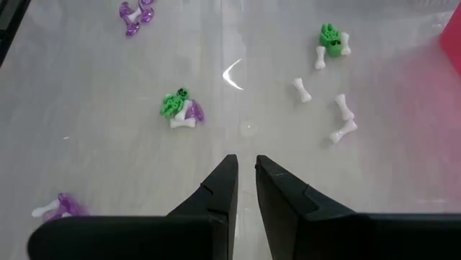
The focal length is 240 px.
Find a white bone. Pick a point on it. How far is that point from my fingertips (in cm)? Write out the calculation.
Where the fingertips would meet: pixel (252, 168), depth: about 10.9 cm
White bone: pixel (349, 127), depth: about 19.3 cm
Forward = object depth - fingertip depth = 19.3 - 10.9 = 8.4 cm
Right of the fingertips: about 8.9 cm
Down from the fingertips: about -2.0 cm
Distance = sqrt(forward^2 + right^2 + down^2) = sqrt(8.4^2 + 8.9^2 + (-2.0)^2) = 12.4 cm
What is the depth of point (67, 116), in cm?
25.1
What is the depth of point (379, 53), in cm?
21.9
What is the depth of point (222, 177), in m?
0.082
